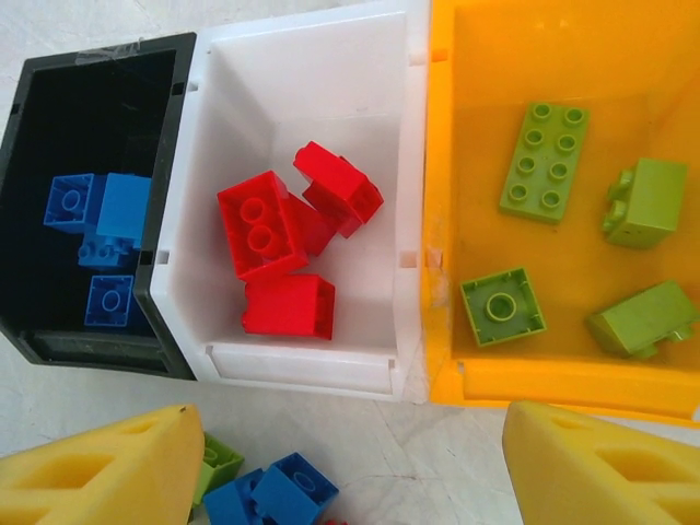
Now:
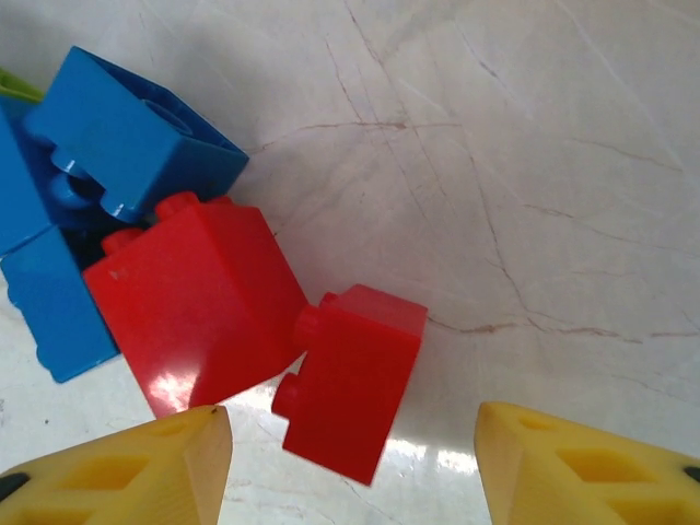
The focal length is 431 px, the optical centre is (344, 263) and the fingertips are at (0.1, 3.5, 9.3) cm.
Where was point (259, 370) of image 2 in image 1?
out of view
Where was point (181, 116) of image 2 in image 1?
[308, 474]
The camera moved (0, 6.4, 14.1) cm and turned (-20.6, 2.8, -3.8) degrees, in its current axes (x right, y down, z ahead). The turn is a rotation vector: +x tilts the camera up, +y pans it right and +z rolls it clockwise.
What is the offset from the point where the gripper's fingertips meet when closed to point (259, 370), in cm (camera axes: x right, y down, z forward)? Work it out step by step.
Same point in image 1: out of view, so can't triangulate
Depth ≈ 8.5 cm
Right of the camera = (x - centre x) × depth / focal length = (259 - 344) × 8.5 / 431 = -1.7 cm
Down from the camera = (y - centre y) × depth / focal length = (370 - 263) × 8.5 / 431 = 2.1 cm
From the fingertips = (right, down, depth) - fingertips = (-1.7, 2.1, 8.5) - (0.1, 3.5, 9.3) = (-1.8, -1.4, -0.8) cm
If I closed now, would that point be between the fingertips? maybe
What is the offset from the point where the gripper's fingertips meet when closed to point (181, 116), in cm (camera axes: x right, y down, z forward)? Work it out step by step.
Same point in image 1: (308, 474)
Lens distortion: small
Corrected for the turn = (308, 474) rotated by (20.6, -2.8, 3.8) degrees = (283, 302)
Shift in y = 302 - 116 = 186 px
Pixels from centre = 302 - 263 = 39 px
Depth = (focal length × move down - pixels from centre × move ahead) / shift = (431 × 6.4 - 39 × 14.1) / 186 = (2758.4 - 549.9) / 186 = 2208.5 / 186 = 11.9 cm
Right of the camera = (x - centre x) × depth / focal length = (181 - 344) × 11.9 / 431 = -4.5 cm
Down from the camera = (y - centre y) × depth / focal length = (116 - 263) × 11.9 / 431 = -4.1 cm
From the fingertips = (right, down, depth) - fingertips = (-4.5, -4.1, 11.9) - (0.1, 3.5, 9.3) = (-4.6, -7.6, 2.6) cm
If I closed now, would that point be between the fingertips? no
